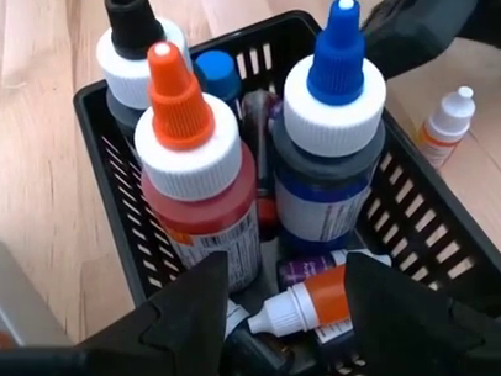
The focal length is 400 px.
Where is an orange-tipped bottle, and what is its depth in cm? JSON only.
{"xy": [198, 163], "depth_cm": 9.7}
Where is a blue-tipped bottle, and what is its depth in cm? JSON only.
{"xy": [330, 137], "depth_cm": 10.4}
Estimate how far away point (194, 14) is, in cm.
27.2
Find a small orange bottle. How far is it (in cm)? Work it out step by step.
Pixel: (311, 306)
Opposite edges: (293, 286), (308, 329)
Apparent span = √((308 − 293)² + (329 − 286)²) = 46 px
Actual span ≈ 1.6 cm
Depth = focal length × actual span ÷ apparent span = 400 × 1.6 ÷ 46 = 13.9 cm
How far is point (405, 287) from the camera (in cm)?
8.1
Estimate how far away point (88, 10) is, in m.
0.28
